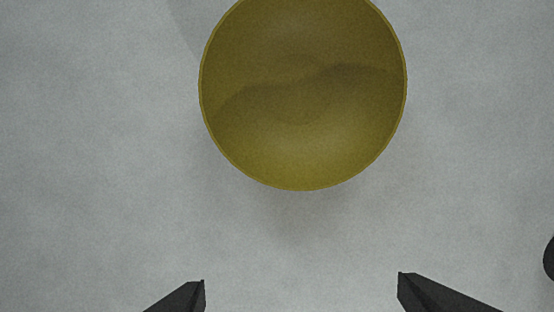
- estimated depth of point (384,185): 0.400 m
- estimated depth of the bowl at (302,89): 0.369 m
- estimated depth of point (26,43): 0.354 m
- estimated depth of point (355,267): 0.422 m
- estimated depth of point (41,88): 0.364 m
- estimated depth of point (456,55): 0.371 m
